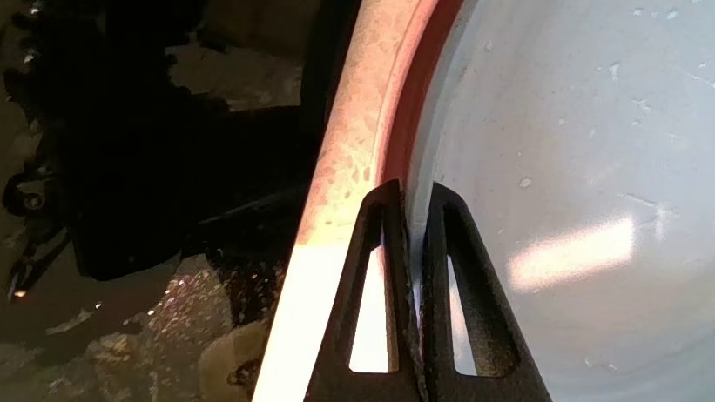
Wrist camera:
What's the additional depth of the spot at pixel [652, 229] compared with the spot at pixel [457, 160]?
1.2 inches.
What's the additional depth of the blue plate near [644, 169] compared with the spot at pixel [501, 80]?
1.0 inches.
The spot at pixel [700, 170] — depth?
6.9 inches.
